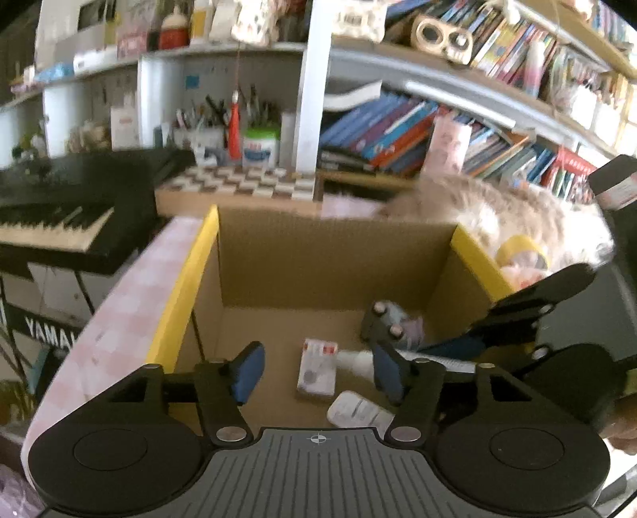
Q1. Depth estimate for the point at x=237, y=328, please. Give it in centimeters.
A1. About 28.5 centimeters.

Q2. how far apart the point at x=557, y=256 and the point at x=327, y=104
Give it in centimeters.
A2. About 54.3 centimeters.

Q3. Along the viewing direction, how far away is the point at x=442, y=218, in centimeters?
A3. About 42.1 centimeters.

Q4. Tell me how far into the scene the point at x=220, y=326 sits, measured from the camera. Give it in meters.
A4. About 0.282 meters.

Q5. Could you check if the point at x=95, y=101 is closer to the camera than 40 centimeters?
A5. No.

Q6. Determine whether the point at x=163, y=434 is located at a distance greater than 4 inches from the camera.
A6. No.

